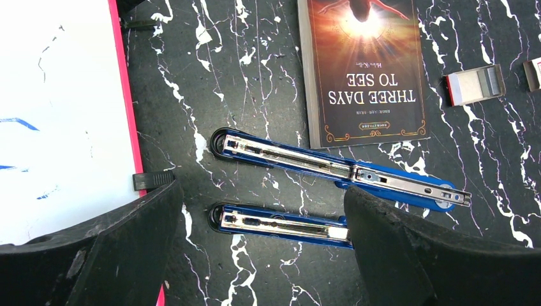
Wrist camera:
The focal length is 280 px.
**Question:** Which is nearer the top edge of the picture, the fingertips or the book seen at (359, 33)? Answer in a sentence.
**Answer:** The book seen at (359, 33) is closer to the top edge than the fingertips.

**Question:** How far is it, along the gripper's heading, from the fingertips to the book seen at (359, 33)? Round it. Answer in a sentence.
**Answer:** The approach-axis offset between the TCP and the book seen at (359, 33) is 0.21 m.

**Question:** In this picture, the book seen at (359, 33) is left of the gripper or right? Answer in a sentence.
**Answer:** Horizontally, the book seen at (359, 33) is offset from the gripper to the right.

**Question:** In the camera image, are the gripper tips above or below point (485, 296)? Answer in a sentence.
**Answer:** In the camera image, the gripper tips are above point (485, 296).

